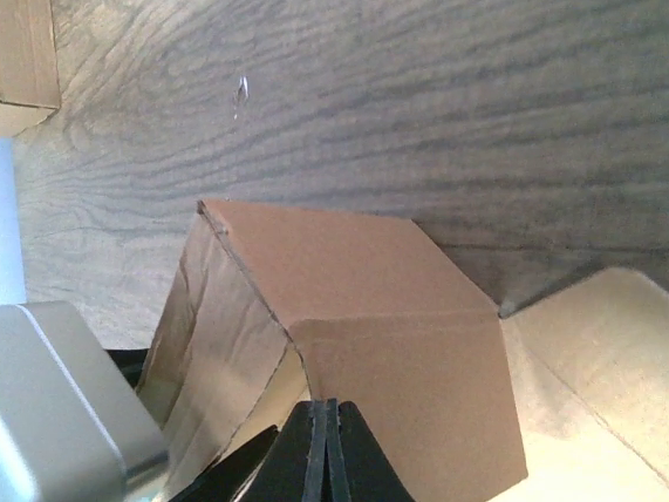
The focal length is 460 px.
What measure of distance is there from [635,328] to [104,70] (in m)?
0.399

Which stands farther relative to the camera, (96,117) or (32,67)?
(32,67)

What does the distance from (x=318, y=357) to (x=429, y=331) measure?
0.041 meters

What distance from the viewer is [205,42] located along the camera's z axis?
27.0 cm

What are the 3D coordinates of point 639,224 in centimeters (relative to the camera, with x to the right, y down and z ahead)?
(8.8, -0.8, 13.4)

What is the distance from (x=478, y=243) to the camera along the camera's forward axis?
167 mm

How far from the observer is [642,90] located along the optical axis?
0.131 metres

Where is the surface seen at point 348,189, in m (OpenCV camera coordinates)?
(0.006, -0.027, 0.206)

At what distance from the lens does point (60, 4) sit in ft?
1.383

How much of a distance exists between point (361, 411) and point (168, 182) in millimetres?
255

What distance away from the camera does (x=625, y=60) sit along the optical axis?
134mm

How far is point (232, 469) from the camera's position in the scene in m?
0.140

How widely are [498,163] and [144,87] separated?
268 millimetres

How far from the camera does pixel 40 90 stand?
17.01 inches

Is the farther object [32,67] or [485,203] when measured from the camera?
[32,67]

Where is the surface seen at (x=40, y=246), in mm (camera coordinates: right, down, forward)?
(-355, -5, 535)

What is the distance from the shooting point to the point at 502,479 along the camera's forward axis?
144 mm

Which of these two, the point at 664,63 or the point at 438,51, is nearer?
the point at 664,63

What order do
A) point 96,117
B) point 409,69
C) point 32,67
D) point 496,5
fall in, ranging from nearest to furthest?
point 496,5 → point 409,69 → point 96,117 → point 32,67

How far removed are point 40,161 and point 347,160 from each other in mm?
456

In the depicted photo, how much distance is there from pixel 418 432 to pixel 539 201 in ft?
0.277

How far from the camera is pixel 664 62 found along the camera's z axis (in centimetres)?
12.8

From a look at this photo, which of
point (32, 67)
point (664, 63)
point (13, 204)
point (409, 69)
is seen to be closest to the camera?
point (664, 63)
